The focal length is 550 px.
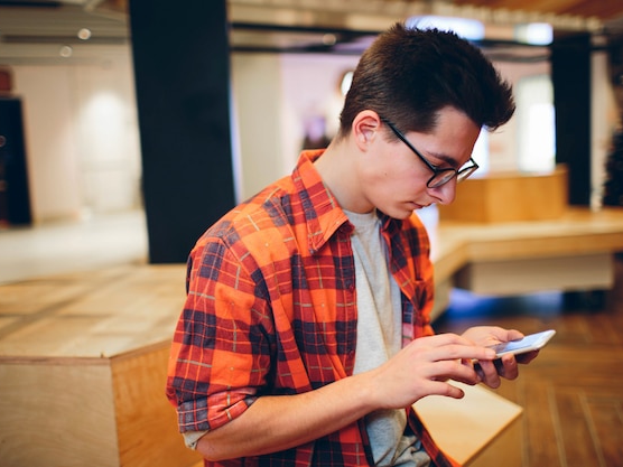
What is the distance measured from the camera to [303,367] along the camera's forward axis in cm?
92

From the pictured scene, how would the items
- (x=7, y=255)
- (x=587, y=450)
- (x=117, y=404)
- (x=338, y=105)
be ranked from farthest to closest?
1. (x=338, y=105)
2. (x=7, y=255)
3. (x=587, y=450)
4. (x=117, y=404)

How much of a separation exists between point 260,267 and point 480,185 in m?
3.72

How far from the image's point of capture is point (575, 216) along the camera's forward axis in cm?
448

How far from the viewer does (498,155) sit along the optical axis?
35.5ft

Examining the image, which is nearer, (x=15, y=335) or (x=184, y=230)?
(x=15, y=335)

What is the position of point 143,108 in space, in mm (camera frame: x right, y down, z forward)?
(-768, -575, 2501)

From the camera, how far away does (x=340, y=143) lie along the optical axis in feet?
3.41

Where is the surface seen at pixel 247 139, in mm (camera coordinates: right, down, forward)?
(-726, -1060, 6171)

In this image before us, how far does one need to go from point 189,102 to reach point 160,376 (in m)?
1.37

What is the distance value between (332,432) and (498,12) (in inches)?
191

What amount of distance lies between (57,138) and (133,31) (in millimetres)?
7624

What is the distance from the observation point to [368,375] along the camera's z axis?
2.86 feet

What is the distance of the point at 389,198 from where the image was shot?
0.98 m

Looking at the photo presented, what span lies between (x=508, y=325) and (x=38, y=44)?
5696 millimetres

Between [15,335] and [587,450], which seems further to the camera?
[587,450]

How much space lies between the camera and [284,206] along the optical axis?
1.00m

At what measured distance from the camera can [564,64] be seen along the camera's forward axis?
182 inches

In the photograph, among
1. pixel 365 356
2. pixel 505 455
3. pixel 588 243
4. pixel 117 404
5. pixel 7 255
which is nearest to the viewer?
pixel 365 356

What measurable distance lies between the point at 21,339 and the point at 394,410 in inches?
42.2

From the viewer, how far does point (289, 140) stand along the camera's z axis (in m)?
9.19

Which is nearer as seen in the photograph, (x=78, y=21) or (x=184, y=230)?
(x=184, y=230)

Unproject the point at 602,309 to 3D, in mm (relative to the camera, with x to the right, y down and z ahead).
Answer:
(2216, 581, 4247)
